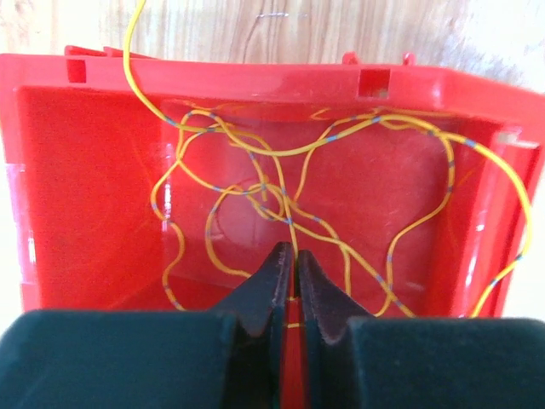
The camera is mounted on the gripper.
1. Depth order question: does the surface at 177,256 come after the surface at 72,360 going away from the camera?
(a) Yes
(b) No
(a) Yes
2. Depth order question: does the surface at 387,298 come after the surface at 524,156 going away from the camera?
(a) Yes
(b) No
(a) Yes
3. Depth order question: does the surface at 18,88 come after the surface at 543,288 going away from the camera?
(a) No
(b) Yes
(a) No
